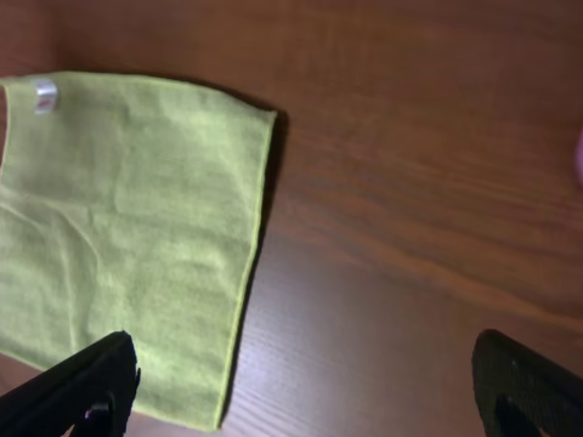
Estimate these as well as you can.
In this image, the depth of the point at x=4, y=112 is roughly 43 cm.
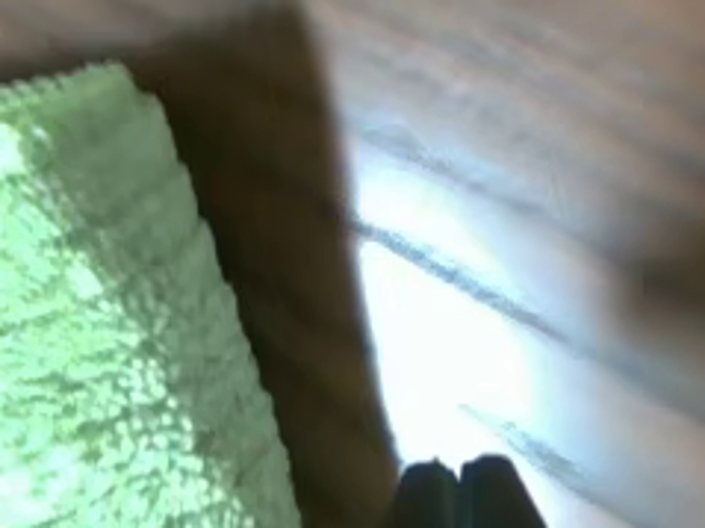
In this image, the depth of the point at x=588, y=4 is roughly 11 cm.
